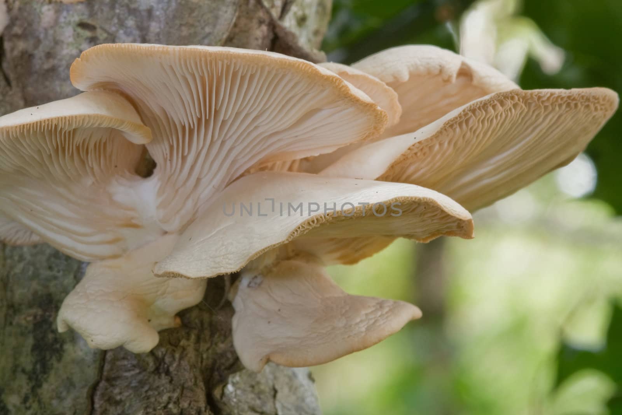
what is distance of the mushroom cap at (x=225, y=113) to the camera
0.233m, roughly.
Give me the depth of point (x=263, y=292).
It's roughly 0.265m from the lens.
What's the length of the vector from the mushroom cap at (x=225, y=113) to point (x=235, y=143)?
0.012m
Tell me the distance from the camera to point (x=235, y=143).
Roughly 0.241m.
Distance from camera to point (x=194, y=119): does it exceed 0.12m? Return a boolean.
True
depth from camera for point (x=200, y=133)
The camera is 0.240m from point (x=200, y=133).
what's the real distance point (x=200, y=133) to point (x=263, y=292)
Best guess: 0.057m.
